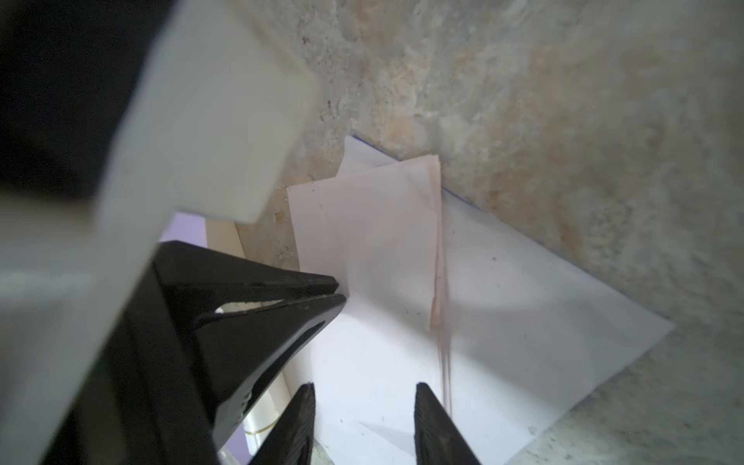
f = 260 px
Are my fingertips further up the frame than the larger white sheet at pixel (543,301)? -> No.
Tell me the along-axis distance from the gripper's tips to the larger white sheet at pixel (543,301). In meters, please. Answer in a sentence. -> The axial distance from the jaws to the larger white sheet at pixel (543,301) is 0.010 metres.
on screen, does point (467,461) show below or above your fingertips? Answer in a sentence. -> In the picture, point (467,461) is below the fingertips.
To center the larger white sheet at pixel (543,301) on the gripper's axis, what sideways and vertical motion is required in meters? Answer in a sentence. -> To center the larger white sheet at pixel (543,301) on the tool axis, the gripper moves 0.065 metres to the right and 0.033 metres up.
